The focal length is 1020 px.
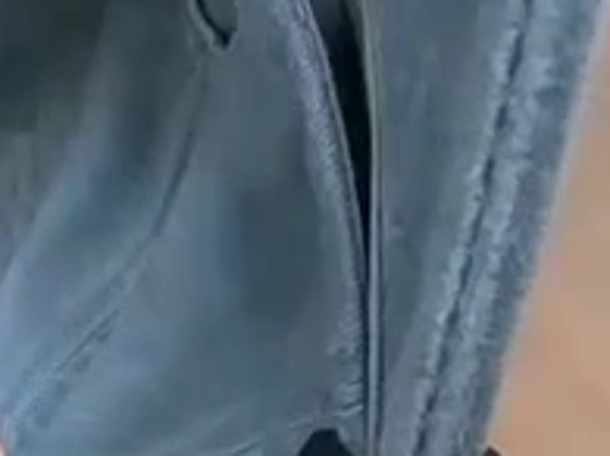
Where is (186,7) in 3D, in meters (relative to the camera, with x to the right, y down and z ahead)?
(-0.017, -0.032, 0.153)

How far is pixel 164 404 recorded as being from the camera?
0.156 m

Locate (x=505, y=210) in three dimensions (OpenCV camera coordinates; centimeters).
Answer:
(1.6, -0.1, 8.3)

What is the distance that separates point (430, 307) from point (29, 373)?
0.110 metres

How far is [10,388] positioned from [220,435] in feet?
0.166

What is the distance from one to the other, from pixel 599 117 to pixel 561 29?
5.6 centimetres

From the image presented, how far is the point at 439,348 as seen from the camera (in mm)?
86

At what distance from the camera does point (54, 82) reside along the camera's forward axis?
0.172 m

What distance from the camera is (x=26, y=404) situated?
176 millimetres

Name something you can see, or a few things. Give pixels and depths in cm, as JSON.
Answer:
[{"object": "hat", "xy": [164, 201], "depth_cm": 15.7}]

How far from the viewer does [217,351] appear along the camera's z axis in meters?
0.149

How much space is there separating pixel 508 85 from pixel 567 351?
0.063 meters

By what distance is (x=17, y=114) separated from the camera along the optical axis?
17.8 centimetres

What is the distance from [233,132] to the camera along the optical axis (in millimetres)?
144

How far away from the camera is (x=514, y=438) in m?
0.141
